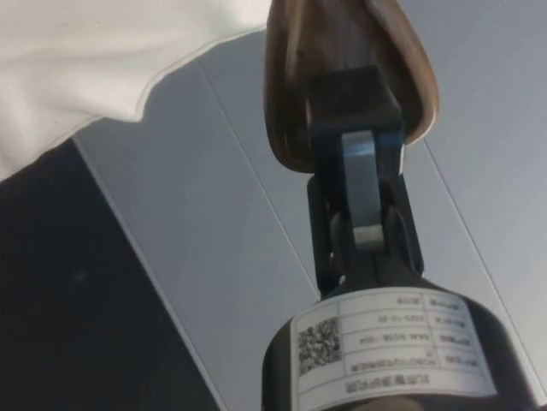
1. How far apart are pixel (164, 236) and pixel (94, 309) in real space, point to point? Give it in m. Just the number.
0.26
2. Depth-wise, pixel (135, 263) or pixel (479, 259): which comes first?
pixel (479, 259)
3. Estimate the camera's range to pixel (145, 282). Give it in m. Just the number.
1.45
4. For this image, determine the depth of pixel (94, 309). Give it in m. Just the number.
1.36
5. Camera distance of pixel (35, 330)? Give it in m. Just the number.
1.27
6. Pixel (219, 253) closer than 0.92 meters to the lens? Return a boolean.
false
